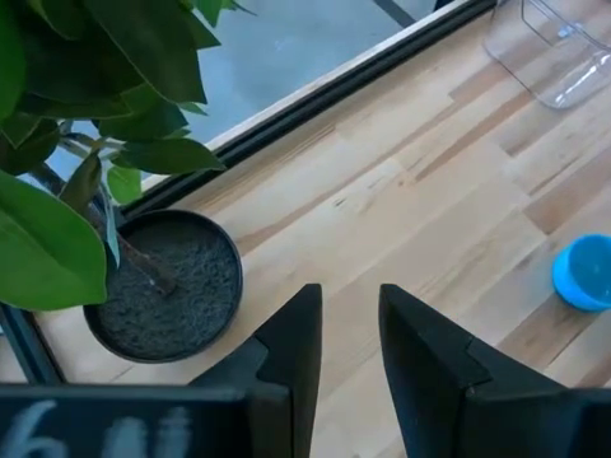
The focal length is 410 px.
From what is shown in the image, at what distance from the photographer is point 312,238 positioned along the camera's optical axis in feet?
1.439

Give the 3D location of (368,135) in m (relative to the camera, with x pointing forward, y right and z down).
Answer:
(0.490, 0.075, -0.111)

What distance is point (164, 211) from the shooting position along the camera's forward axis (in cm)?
34.9

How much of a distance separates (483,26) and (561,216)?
0.967 ft

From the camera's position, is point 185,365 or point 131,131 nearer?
point 131,131

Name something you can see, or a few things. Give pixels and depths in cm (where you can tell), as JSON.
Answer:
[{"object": "clear basket", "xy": [560, 51]}, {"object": "plant pot", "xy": [163, 283], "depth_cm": 31.5}]

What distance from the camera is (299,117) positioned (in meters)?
0.488

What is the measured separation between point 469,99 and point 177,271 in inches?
16.01

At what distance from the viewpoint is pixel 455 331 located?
0.077m

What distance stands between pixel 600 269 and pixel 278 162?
361 mm

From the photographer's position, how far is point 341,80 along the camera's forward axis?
1.674ft

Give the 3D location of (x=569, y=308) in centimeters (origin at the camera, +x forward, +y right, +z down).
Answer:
(40.7, 26.9, 8.1)

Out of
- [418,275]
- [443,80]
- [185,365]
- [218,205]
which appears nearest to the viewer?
[185,365]

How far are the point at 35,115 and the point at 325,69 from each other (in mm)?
1656

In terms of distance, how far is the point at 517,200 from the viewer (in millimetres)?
456

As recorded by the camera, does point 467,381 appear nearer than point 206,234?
Yes

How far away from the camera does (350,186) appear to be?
0.463m

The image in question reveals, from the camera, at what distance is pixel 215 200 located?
456mm
